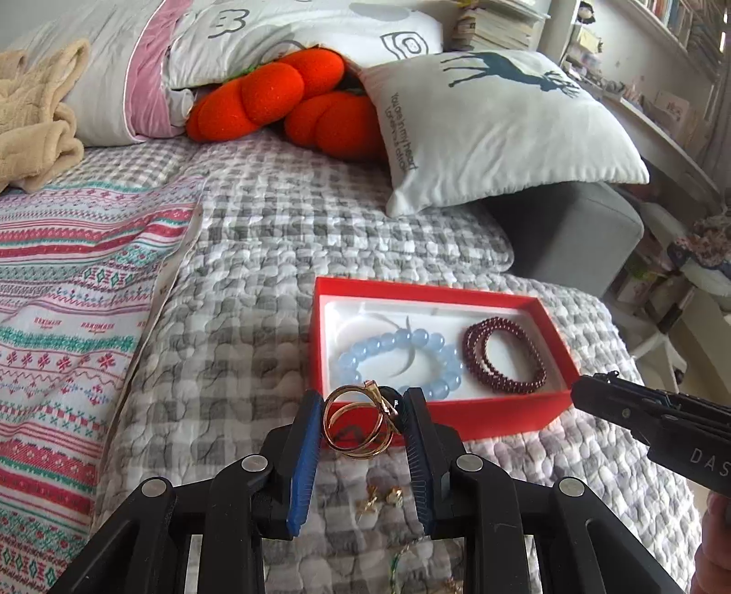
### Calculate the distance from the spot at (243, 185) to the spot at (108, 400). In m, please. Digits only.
0.337

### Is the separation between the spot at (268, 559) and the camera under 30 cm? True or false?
true

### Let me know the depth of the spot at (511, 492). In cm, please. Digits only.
6.5

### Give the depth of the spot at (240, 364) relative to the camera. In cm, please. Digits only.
21.9

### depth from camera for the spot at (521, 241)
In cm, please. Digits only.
45.2

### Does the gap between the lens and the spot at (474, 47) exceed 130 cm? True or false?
false

